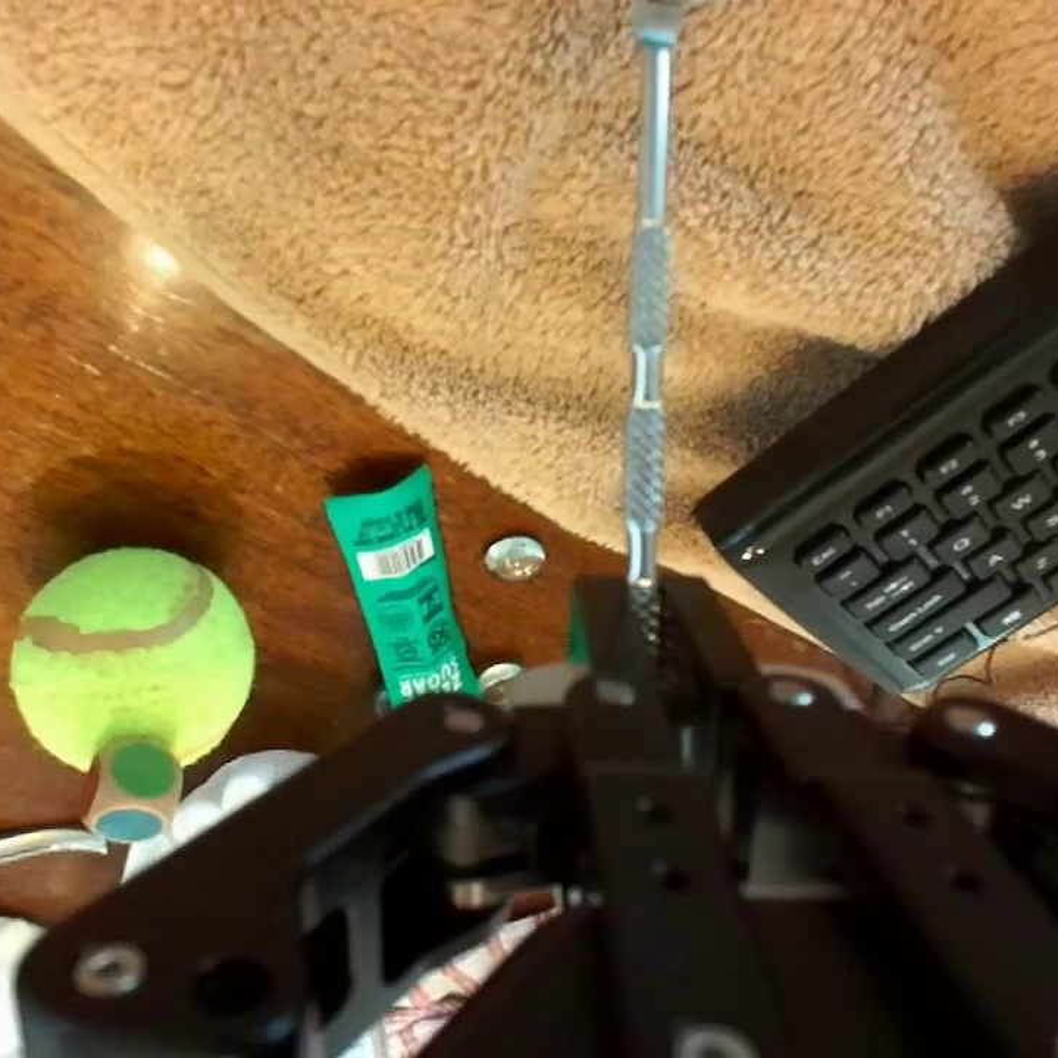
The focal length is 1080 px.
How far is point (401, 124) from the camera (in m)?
0.230
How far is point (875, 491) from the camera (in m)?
0.284
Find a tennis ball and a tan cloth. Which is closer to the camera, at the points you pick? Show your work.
Tennis ball: pixel (134, 648), depth ≈ 27.3 cm
Tan cloth: pixel (363, 152), depth ≈ 23.4 cm
Depths: 23.4 < 27.3
Answer: tan cloth
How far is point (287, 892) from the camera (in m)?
0.093
